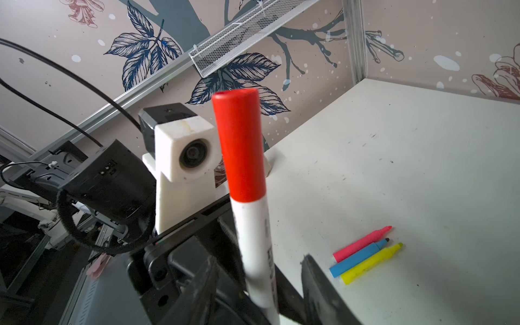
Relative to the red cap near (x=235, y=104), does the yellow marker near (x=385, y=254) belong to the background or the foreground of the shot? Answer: The background.
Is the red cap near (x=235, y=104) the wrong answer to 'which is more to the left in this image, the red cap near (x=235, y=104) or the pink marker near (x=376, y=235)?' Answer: No.
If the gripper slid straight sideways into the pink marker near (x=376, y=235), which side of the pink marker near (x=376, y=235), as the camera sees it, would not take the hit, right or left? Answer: Right.
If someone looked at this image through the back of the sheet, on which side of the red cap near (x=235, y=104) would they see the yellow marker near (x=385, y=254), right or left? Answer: Left.
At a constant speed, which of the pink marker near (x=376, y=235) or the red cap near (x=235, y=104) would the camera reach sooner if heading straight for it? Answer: The red cap.
